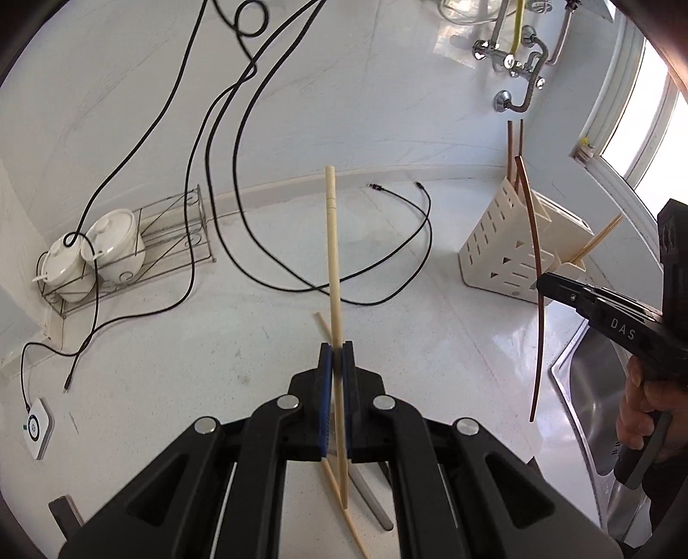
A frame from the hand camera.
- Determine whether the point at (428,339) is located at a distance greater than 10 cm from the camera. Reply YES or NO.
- YES
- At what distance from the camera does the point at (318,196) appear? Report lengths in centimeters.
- Roughly 46.5 cm
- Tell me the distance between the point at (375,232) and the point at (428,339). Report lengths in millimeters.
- Roughly 196 mm
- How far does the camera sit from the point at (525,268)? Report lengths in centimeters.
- Roughly 33.3 cm
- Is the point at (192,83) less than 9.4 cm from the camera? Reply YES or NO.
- NO
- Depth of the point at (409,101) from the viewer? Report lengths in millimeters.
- Roughly 375 mm
